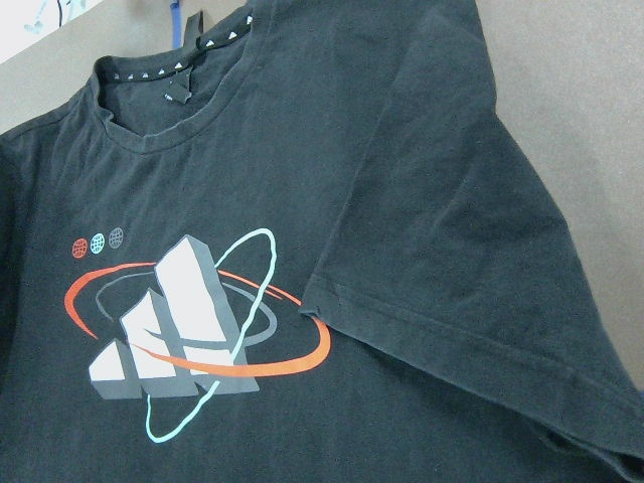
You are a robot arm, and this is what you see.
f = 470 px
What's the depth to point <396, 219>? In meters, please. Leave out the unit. 0.261
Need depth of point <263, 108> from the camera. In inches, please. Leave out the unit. 13.4
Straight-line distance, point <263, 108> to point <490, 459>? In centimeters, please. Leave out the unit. 26.4
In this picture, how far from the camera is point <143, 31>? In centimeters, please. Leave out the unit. 43.2
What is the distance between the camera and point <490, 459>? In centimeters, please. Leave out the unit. 22.1
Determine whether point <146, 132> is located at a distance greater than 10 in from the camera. Yes
